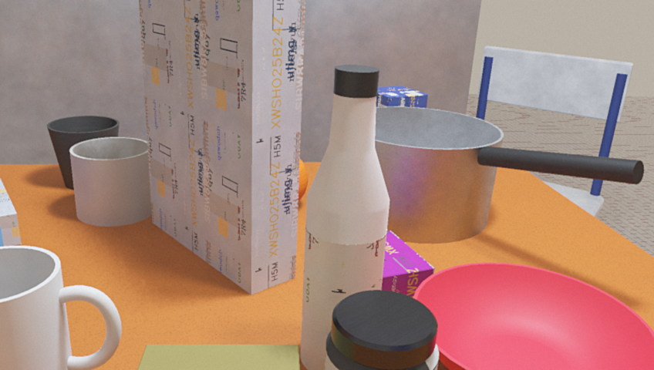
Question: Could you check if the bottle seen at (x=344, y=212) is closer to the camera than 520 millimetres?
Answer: yes

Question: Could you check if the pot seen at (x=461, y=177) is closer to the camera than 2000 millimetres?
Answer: yes

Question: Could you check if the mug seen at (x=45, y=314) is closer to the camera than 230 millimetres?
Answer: no

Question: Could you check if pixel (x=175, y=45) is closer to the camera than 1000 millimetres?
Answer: yes

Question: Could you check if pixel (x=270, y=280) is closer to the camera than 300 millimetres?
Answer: no

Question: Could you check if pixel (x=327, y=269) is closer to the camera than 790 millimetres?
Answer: yes

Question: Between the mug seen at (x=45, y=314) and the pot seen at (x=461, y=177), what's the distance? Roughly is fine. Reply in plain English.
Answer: Around 440 millimetres, point to point.

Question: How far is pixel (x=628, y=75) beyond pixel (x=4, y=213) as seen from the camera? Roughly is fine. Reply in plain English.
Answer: About 1001 millimetres further away.

